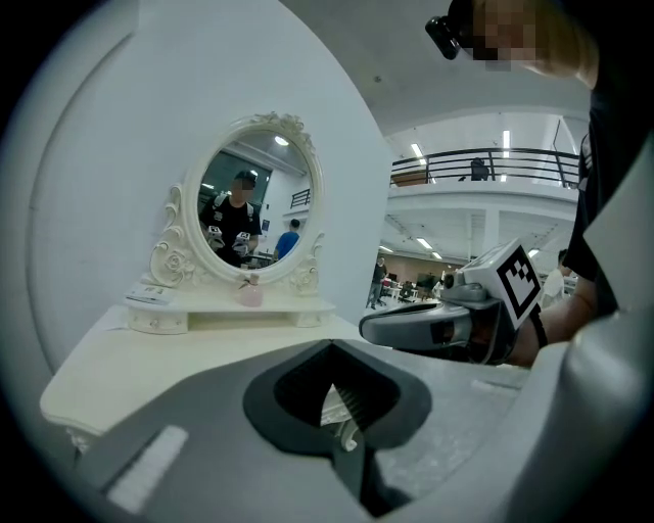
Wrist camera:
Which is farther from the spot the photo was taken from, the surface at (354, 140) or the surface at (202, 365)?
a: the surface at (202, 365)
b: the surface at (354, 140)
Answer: b
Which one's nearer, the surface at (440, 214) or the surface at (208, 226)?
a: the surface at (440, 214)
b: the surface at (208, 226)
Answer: b
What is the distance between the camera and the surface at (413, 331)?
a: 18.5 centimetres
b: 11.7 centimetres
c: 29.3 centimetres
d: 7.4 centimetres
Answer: b
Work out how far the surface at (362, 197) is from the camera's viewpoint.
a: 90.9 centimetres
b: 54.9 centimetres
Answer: a
